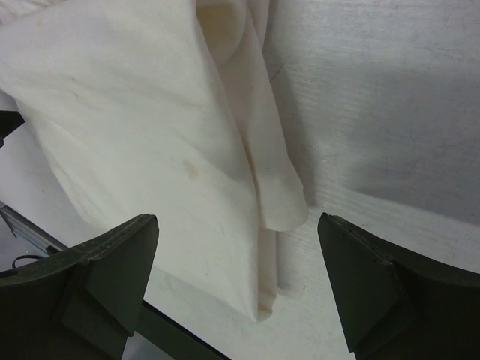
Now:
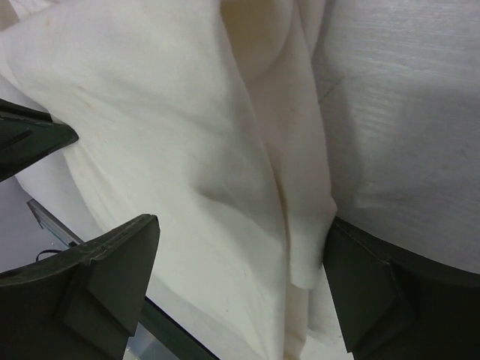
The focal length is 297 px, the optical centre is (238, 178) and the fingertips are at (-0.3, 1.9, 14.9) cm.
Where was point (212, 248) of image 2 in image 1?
[189, 217]
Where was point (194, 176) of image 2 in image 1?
[174, 151]
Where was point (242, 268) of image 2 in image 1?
[220, 227]
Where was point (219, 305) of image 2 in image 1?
[199, 270]
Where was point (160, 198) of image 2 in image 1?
[143, 178]
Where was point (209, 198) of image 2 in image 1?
[188, 168]
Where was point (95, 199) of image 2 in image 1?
[76, 190]
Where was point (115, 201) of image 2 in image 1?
[99, 190]
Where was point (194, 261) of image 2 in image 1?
[173, 234]
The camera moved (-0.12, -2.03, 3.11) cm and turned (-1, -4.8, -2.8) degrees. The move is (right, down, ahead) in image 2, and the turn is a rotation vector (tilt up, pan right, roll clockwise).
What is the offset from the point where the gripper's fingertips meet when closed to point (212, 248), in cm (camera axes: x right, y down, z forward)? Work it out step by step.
Same point in image 1: (189, 217)
Lens distortion: small
Corrected for the turn = (189, 217) rotated by (1, 4.8, 2.8) degrees = (213, 210)
Parallax in y = 210 - 248 = -38 px
Pixels from centre = 210 - 178 = 32 px
Depth = (focal length · move down - pixels from centre · move ahead) / parallax = (297 · (-2.03) - 32 · 3.11) / (-38) = (-602.91 - 99.52) / (-38) = -702.43 / (-38) = 18.5 cm
Right of the camera = (x - centre x) · depth / focal length = (212 - 238) · 18.5 / 297 = -1.6 cm
Down from the camera = (y - centre y) · depth / focal length = (248 - 178) · 18.5 / 297 = 4.4 cm
Offset = (right, down, depth) - fingertips = (-1.6, 4.4, 18.5) - (-0.3, 1.9, 14.9) = (-1.3, 2.5, 3.6) cm
Between the fingers? no
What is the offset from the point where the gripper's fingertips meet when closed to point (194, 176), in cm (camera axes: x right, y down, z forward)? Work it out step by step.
Same point in image 1: (174, 151)
Lens distortion: small
Corrected for the turn = (174, 151) rotated by (1, 4.8, 2.8) degrees = (201, 144)
Parallax in y = 144 - 176 = -32 px
Pixels from centre = 144 - 178 = -34 px
Depth = (focal length · move down - pixels from centre · move ahead) / parallax = (297 · (-2.03) - (-34) · 3.11) / (-32) = (-602.91 - (-105.74)) / (-32) = -497.17 / (-32) = 15.5 cm
Right of the camera = (x - centre x) · depth / focal length = (194 - 238) · 15.5 / 297 = -2.3 cm
Down from the camera = (y - centre y) · depth / focal length = (176 - 178) · 15.5 / 297 = -0.1 cm
Offset = (right, down, depth) - fingertips = (-2.3, -0.1, 15.5) - (-0.3, 1.9, 14.9) = (-2.0, -2.0, 0.6) cm
Between the fingers? no
